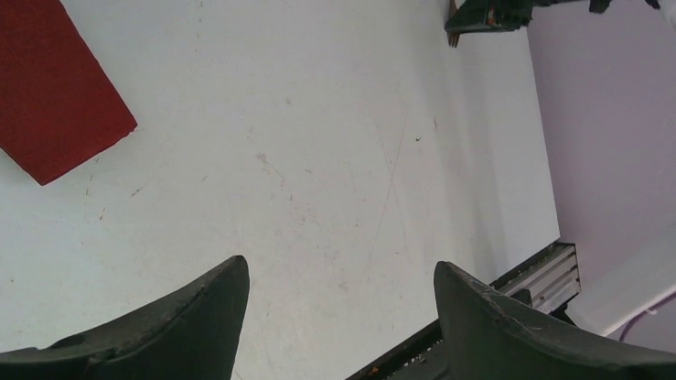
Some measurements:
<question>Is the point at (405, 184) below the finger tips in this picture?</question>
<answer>Nope.</answer>
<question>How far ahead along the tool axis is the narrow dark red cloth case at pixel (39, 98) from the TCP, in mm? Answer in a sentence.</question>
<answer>The axial distance from the jaws to the narrow dark red cloth case at pixel (39, 98) is 159 millimeters.</answer>
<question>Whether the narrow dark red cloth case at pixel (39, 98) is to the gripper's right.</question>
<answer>nope</answer>
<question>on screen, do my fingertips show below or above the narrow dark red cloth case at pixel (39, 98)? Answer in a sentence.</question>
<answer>In the image, the fingertips are below the narrow dark red cloth case at pixel (39, 98).</answer>
